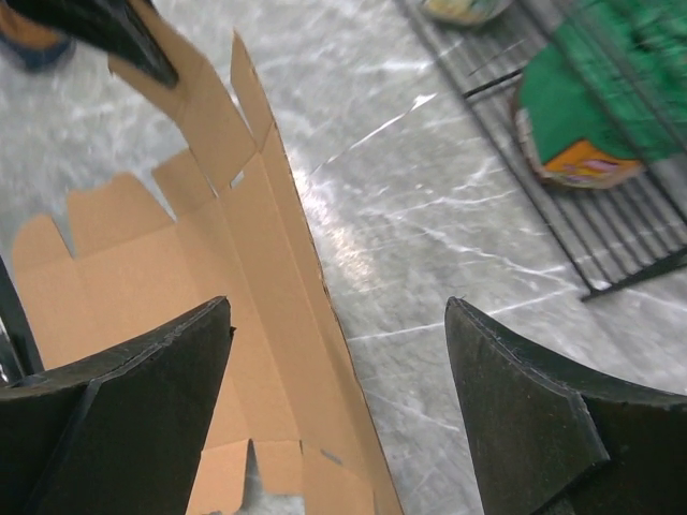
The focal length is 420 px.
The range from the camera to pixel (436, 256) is thirty-seven centimetres.
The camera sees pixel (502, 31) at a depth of forty-two centimetres.
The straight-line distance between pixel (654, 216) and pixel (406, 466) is thirty centimetres.
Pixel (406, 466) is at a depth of thirty-three centimetres.
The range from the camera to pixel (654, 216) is thirty-six centimetres.
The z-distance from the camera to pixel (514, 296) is thirty-six centimetres.
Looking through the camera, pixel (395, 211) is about thirty-eight centimetres away.
